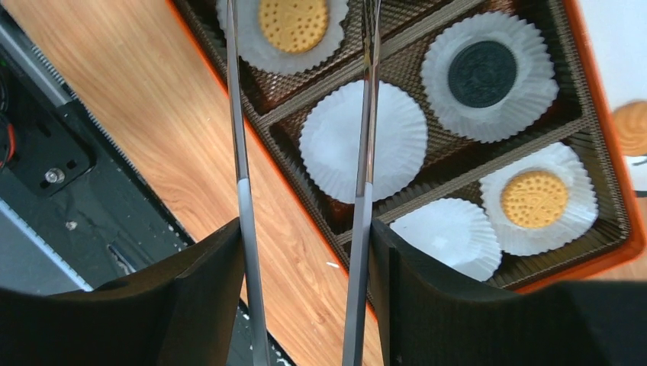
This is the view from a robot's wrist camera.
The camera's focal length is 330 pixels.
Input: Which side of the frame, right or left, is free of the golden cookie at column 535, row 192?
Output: left
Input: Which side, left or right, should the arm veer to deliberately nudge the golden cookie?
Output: right
